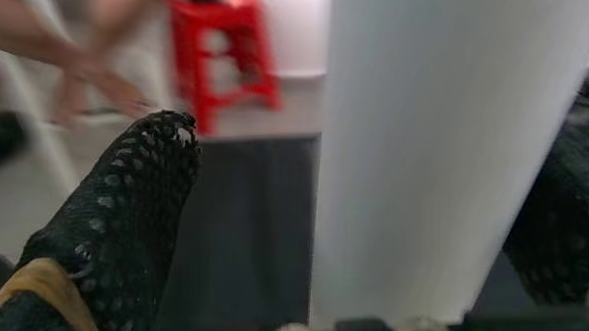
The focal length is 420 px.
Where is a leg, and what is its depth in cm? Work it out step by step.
Position in the image: (446, 72)
Endpoints: (326, 84), (569, 103)
Apparent size = √((569 − 326)² + (103 − 84)²) = 244 px
Actual size ≈ 3.5 cm
Distance from the camera = focal length × actual size ÷ apparent size = 420 × 3.5 ÷ 244 = 6.0 cm
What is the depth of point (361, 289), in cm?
7.7
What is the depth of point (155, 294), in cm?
6.6
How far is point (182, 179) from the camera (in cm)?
8.4
